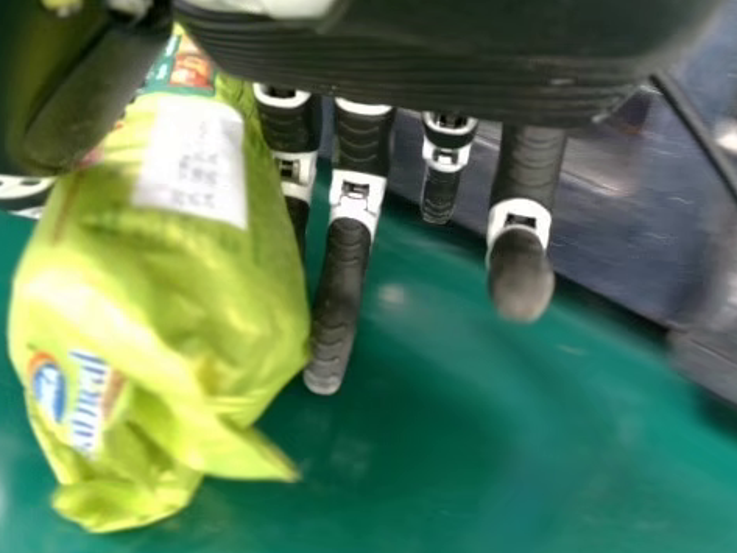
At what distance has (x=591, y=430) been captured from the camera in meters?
0.144

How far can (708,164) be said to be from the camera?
16.7 cm

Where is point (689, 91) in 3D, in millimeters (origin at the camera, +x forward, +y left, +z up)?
(165, -104, 60)

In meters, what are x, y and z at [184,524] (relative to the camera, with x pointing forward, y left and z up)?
(0.099, 0.034, -0.045)

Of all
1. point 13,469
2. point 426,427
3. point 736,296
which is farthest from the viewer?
point 736,296

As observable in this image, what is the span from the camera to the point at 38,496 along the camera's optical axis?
0.095 metres

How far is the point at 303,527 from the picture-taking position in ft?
0.343

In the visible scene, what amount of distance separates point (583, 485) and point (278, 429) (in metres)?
0.072

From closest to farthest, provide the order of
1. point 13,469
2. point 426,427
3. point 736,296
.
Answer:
point 13,469 < point 426,427 < point 736,296

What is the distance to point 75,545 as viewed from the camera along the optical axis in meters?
0.089

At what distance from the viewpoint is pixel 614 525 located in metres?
0.117

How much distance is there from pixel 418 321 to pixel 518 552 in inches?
3.09

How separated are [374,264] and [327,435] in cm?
8.1

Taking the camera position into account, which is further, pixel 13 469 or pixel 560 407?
pixel 560 407

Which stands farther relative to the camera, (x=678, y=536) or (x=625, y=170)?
(x=625, y=170)

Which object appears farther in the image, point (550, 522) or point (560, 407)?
point (560, 407)

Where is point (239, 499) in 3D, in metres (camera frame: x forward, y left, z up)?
(0.107, 0.025, -0.043)

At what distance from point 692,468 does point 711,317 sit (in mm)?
63

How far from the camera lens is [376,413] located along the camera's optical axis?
0.136m

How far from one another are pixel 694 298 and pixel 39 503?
7.68 inches

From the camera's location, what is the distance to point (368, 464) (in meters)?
0.122

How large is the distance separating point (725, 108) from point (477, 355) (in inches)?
4.42

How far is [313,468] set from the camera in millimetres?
118
